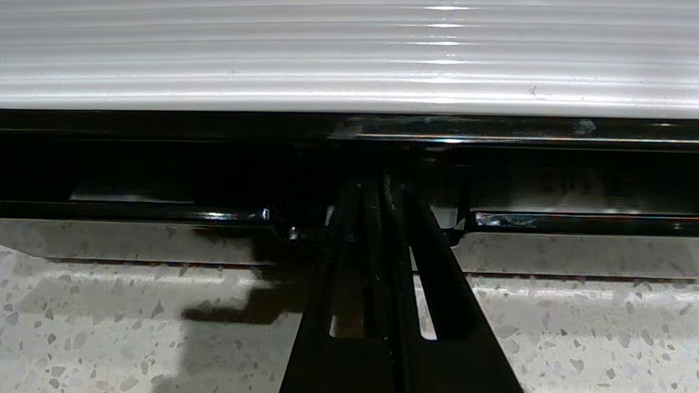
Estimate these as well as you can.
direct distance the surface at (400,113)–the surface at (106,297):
11.5 cm.
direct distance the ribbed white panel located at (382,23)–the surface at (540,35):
3.4 cm.
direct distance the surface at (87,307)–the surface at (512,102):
14.1 cm.
